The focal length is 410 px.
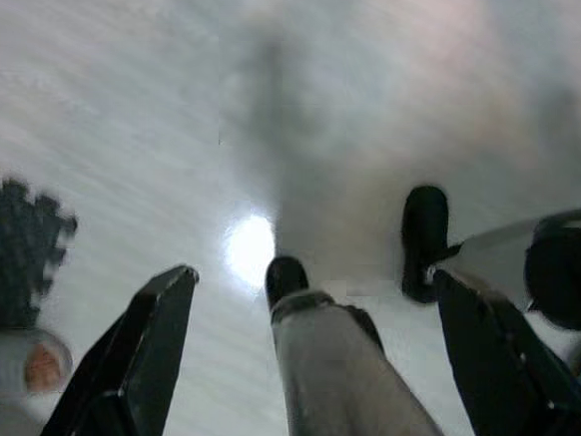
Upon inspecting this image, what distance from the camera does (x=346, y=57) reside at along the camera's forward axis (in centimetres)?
63.4

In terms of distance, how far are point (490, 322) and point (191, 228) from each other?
0.596 meters

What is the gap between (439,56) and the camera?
25.13 inches

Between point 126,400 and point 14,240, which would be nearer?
point 126,400

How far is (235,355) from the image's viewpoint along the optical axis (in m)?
0.669

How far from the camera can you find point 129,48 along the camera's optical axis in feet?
2.023

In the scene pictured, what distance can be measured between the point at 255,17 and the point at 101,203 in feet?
1.236

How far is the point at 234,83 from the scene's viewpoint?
2.062 ft

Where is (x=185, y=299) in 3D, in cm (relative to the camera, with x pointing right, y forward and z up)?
(-2.8, 10.7, -2.2)

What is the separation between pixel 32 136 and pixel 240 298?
1.352ft

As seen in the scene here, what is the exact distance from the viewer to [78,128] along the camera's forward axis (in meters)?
0.621

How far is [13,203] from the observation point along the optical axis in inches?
24.51

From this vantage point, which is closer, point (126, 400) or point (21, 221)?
point (126, 400)

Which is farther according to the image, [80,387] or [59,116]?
[59,116]

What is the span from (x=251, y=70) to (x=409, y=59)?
251 mm

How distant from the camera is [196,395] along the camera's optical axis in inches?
26.26

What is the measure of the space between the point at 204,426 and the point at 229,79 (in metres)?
0.567

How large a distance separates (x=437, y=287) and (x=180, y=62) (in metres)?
0.609

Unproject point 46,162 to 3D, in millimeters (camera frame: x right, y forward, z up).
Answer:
(-380, 622, 87)

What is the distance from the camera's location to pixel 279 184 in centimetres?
64.9

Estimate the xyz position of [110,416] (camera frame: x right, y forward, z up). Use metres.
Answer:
(-0.030, 0.068, -0.033)
